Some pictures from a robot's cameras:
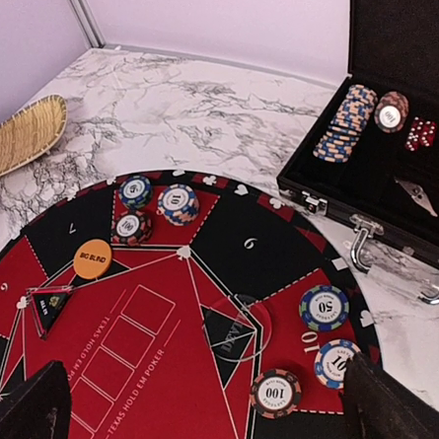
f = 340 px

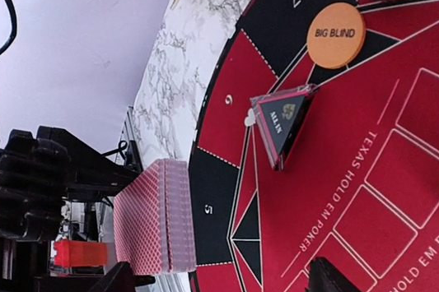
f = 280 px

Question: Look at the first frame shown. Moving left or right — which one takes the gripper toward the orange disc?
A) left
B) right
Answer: A

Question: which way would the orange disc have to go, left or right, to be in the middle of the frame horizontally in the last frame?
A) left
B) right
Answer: A

